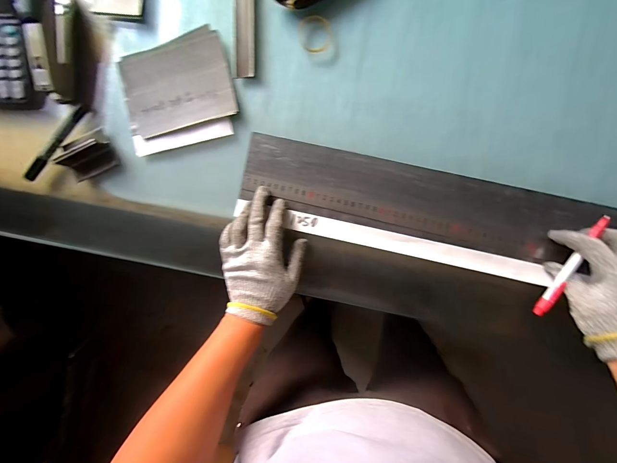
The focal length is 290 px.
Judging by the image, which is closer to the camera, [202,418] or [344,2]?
[202,418]

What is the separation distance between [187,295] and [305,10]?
48.33 inches

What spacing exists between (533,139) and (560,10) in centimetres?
16.8

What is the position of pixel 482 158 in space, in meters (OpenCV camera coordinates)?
(0.235, -0.098, 0.390)

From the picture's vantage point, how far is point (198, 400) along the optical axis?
0.310m

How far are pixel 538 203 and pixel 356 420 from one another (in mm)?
355

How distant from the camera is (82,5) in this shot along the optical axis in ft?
1.350

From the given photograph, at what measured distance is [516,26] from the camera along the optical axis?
1.241 ft

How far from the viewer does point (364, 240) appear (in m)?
0.401

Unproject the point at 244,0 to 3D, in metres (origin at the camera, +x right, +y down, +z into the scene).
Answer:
(-0.086, -0.314, 0.392)

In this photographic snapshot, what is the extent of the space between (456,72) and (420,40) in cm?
6.6

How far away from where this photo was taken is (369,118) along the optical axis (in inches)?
15.86

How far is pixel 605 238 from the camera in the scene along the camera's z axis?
1.107 ft

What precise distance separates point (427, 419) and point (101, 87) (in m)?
0.646

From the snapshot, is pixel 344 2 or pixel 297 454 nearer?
pixel 297 454

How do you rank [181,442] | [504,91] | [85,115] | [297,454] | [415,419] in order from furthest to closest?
1. [85,115]
2. [504,91]
3. [415,419]
4. [181,442]
5. [297,454]

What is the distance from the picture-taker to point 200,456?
0.958 ft

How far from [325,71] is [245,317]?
351mm

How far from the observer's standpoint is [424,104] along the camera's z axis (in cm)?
39.2

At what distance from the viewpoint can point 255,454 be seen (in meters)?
0.326

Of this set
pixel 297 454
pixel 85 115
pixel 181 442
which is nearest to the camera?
pixel 297 454

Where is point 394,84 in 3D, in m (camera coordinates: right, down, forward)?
(0.118, -0.202, 0.396)

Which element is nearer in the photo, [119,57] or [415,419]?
[415,419]
